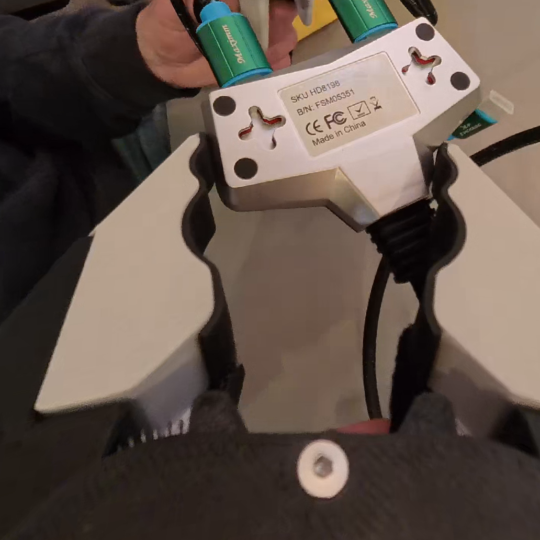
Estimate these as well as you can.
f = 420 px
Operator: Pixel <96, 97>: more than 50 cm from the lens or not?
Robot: Nope.
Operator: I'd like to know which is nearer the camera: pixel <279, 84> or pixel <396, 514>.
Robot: Pixel <396, 514>.
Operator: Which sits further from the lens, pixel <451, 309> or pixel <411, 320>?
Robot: Pixel <411, 320>.
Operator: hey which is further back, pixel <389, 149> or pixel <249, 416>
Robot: Pixel <249, 416>.
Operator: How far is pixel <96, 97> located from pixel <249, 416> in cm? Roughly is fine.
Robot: 27 cm.
